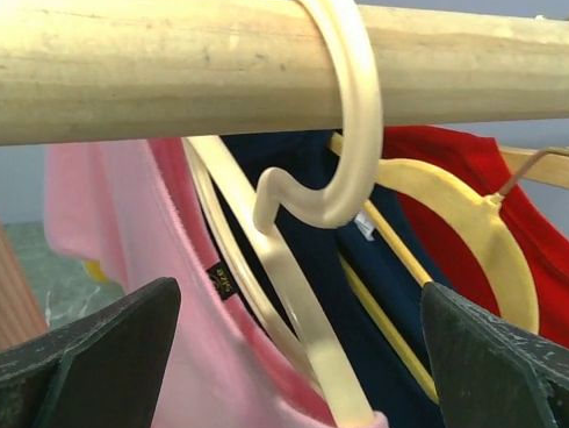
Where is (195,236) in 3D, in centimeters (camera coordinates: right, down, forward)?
(-4.1, 1.1, 21.1)

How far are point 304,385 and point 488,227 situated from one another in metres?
0.11

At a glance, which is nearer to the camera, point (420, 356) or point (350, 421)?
point (350, 421)

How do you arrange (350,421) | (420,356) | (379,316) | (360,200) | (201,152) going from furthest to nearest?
(379,316) > (420,356) > (201,152) > (350,421) > (360,200)

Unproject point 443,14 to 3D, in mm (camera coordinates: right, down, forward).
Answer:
(37, -47, 107)

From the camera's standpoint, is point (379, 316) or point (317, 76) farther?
point (379, 316)

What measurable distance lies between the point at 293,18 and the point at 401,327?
0.22 m

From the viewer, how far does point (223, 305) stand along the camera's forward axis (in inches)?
7.12

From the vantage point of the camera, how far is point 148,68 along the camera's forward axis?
0.260 feet

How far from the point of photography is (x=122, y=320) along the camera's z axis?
10.9 centimetres

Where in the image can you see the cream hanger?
(361, 91)

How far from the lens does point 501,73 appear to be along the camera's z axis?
110mm

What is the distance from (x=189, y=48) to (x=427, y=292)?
4.16 inches

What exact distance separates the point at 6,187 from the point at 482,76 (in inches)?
26.06

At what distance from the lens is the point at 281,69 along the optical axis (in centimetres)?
8.9

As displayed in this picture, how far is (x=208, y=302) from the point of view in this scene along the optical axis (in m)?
0.19

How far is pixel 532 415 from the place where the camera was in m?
0.08

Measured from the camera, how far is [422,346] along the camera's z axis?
257mm
